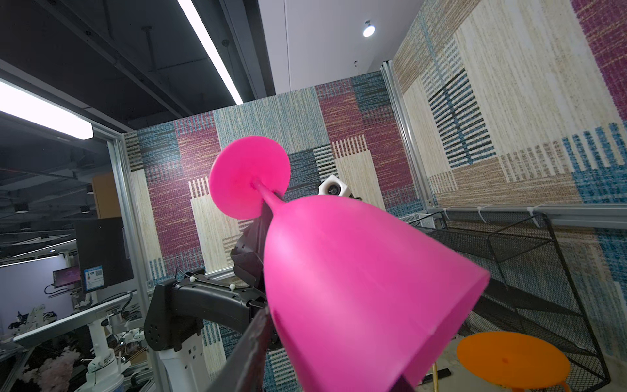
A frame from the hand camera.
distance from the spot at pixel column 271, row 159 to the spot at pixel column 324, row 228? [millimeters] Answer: 117 millimeters
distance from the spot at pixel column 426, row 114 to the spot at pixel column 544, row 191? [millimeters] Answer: 373 millimeters
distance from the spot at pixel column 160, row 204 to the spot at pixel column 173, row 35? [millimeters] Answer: 2813 millimeters
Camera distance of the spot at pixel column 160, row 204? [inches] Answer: 30.5 inches
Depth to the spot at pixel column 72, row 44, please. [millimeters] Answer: 2103 millimeters
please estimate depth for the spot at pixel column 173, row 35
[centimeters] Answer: 262.5 centimeters
